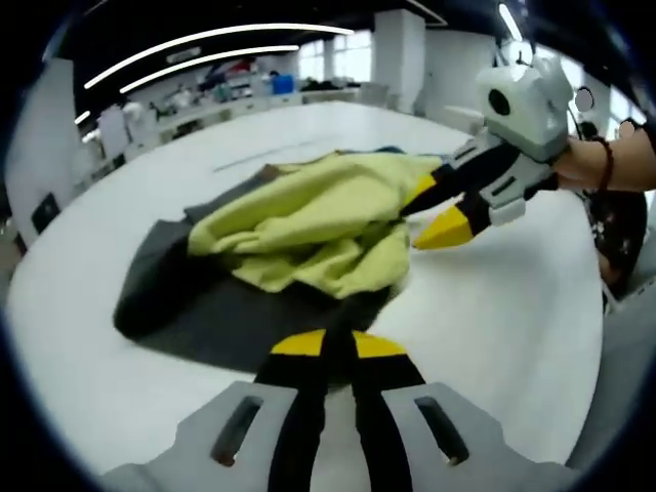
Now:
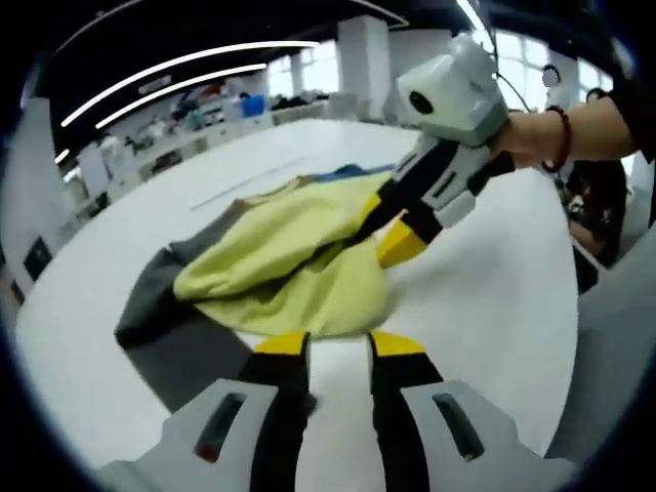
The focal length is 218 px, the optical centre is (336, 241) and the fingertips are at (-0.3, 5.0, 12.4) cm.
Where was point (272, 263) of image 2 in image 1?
[308, 228]
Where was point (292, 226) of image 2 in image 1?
[332, 194]
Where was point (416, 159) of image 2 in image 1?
[477, 152]
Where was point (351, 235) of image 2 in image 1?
[396, 209]
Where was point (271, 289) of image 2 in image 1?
[304, 252]
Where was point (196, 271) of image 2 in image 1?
[219, 227]
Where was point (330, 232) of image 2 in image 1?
[375, 204]
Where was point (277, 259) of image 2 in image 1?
[314, 225]
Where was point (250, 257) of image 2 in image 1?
[283, 219]
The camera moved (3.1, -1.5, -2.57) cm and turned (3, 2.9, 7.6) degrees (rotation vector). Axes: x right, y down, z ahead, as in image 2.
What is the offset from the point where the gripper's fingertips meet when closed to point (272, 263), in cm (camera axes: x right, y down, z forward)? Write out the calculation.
Same point in image 1: (308, 228)
Lens distortion: too large to triangulate
Estimated depth ≈ 17.5 cm
Right of the camera ≈ -5.4 cm
Down from the camera ≈ 1.9 cm
Offset = (right, down, depth) - fingertips = (-5.4, 1.9, 17.5) - (-0.3, 5.0, 12.4) = (-5.1, -3.1, 5.1) cm
Between the fingers? no
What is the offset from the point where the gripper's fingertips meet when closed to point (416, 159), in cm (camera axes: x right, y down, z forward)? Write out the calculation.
Same point in image 1: (477, 152)
Lens distortion: too large to triangulate
Estimated depth ≈ 17.9 cm
Right of the camera ≈ 7.3 cm
Down from the camera ≈ -7.5 cm
Offset = (right, down, depth) - fingertips = (7.3, -7.5, 17.9) - (-0.3, 5.0, 12.4) = (7.6, -12.5, 5.5) cm
Between the fingers? no
